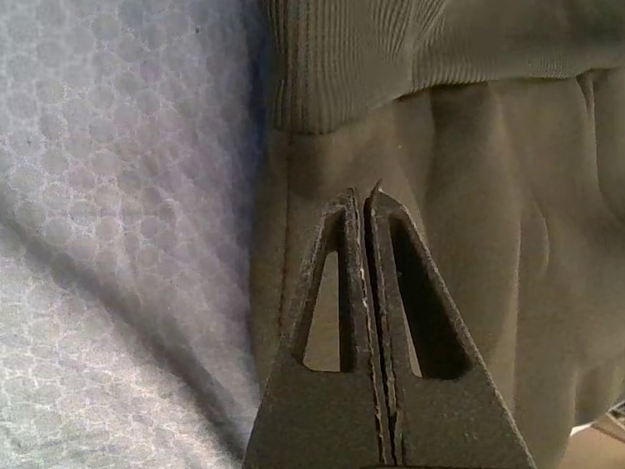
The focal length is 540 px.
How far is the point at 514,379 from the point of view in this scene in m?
0.209

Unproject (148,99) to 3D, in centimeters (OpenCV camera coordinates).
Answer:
(-4.4, -3.6, 14.3)

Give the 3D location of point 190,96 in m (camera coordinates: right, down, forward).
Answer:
(-0.034, -0.038, 0.150)

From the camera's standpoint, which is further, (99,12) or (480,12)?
(480,12)

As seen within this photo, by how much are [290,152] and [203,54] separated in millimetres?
44

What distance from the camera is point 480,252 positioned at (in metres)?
0.178

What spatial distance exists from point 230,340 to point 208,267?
0.027 m

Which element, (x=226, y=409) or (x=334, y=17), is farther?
(x=226, y=409)

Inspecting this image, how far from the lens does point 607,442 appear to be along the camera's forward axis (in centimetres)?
146.1

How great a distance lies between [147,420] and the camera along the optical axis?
156mm

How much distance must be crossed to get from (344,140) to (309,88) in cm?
1.8

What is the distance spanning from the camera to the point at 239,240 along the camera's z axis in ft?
0.557

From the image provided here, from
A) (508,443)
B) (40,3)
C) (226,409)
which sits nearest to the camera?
(508,443)

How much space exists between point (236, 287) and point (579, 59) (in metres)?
0.162

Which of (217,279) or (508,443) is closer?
(508,443)

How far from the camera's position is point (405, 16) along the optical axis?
0.494 feet

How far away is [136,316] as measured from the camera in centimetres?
15.3

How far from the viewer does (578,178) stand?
0.757 ft

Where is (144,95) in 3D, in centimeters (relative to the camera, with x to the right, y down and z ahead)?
(-4.5, -3.7, 14.3)

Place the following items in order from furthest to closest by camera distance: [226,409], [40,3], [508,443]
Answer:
1. [226,409]
2. [40,3]
3. [508,443]

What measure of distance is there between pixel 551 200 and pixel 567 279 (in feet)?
0.103

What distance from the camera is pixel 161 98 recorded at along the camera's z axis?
14.5 centimetres

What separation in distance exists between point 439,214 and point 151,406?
105 millimetres
